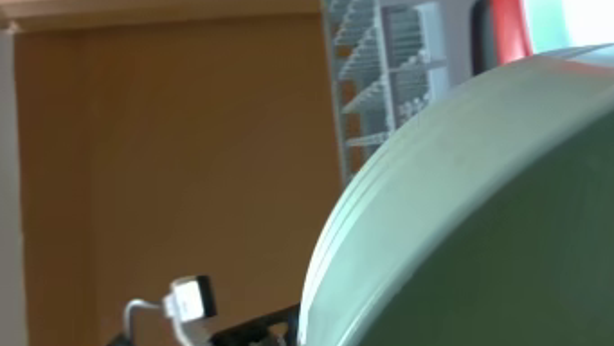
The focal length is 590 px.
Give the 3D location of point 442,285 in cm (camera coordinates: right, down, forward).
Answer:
(2.9, 2.4, 12.5)

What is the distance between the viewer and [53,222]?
103.3 cm

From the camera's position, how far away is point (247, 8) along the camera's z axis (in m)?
1.014

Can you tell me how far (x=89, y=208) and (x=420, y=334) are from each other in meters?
1.003

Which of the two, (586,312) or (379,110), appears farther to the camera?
(379,110)

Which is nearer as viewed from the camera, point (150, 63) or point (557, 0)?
point (557, 0)

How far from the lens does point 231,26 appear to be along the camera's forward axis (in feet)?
3.468

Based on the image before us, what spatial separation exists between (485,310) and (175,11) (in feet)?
3.189

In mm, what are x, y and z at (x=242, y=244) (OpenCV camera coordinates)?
(-114, 124, 1033)

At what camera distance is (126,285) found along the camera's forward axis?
1.038 m

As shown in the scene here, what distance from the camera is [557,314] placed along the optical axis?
0.130 m

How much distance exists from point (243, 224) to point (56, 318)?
368 mm

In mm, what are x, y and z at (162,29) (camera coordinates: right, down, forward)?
(-264, -263, 1058)

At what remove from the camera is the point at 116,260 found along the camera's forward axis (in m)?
1.039

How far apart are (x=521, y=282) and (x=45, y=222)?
1.039 m

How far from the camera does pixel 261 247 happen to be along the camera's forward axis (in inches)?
40.62

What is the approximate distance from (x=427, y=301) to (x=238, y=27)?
988 mm

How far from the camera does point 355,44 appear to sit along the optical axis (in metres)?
0.828

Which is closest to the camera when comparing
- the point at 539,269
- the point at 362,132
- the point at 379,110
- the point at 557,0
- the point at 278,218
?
the point at 539,269

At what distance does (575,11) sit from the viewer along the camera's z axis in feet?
1.109

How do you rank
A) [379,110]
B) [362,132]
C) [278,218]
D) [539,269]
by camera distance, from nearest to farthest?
[539,269] < [379,110] < [362,132] < [278,218]

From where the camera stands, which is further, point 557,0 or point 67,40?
point 67,40
